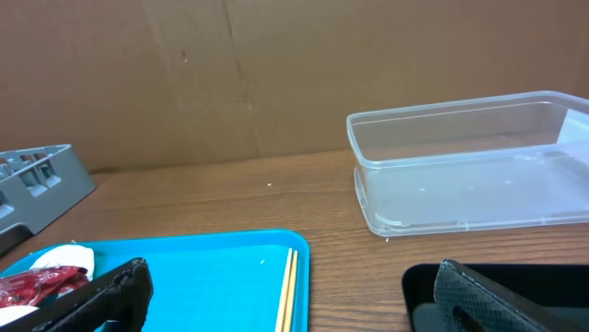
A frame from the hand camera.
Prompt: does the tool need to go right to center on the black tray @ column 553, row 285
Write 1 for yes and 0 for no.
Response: 1

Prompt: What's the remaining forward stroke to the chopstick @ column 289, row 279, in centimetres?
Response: approximately 17.1 centimetres

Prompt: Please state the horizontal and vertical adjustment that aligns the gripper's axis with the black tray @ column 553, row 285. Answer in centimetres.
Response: 21.8 centimetres right, 12.3 centimetres down

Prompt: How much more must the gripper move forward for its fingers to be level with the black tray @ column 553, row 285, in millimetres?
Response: approximately 114 millimetres

